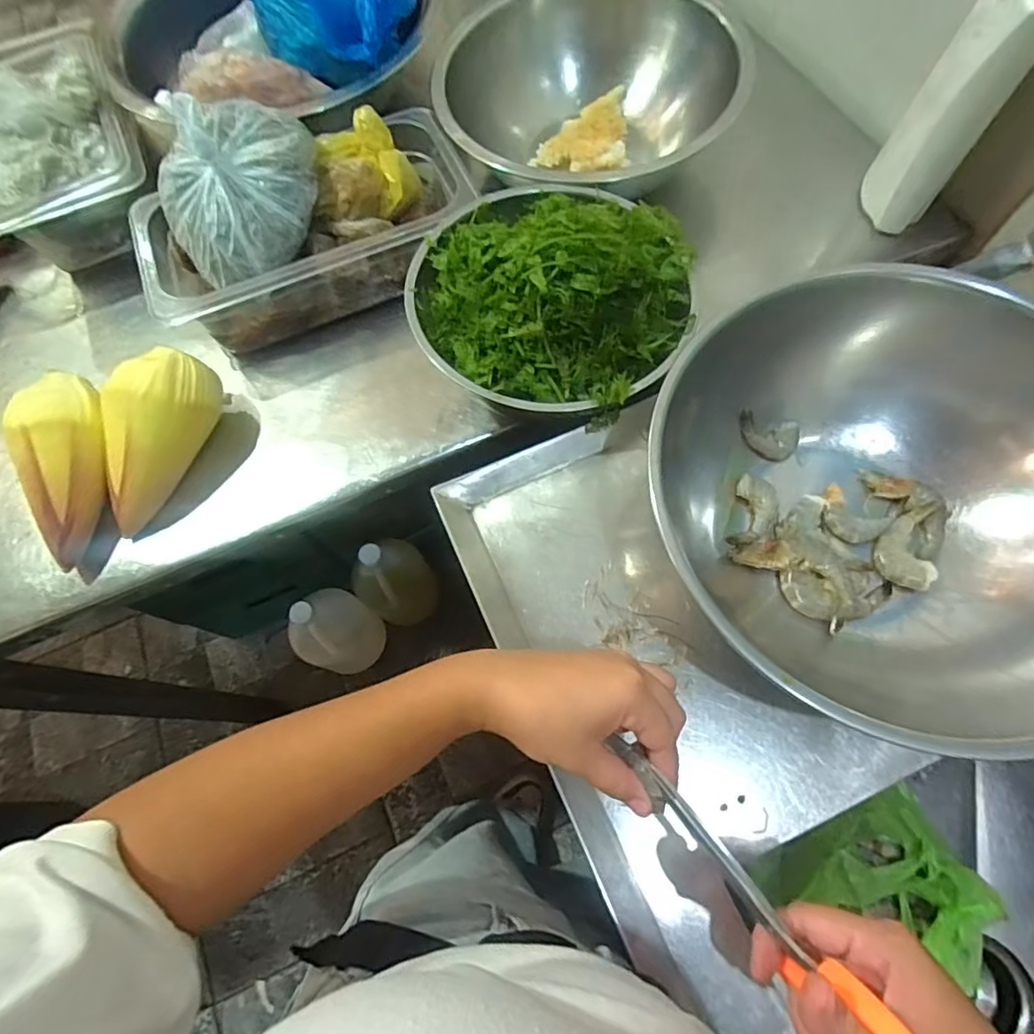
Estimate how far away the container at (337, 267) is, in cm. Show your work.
Edge pixels: (144, 295), (474, 184)
Physical size ≈ 34.9 cm
Size in pixels = √((474 - 144)² + (295 - 184)²) = 348 px
Focal length ≈ 570 px
Distance = focal length · physical size / size in pixels = 570 · 34.9 / 348 = 57.2 cm
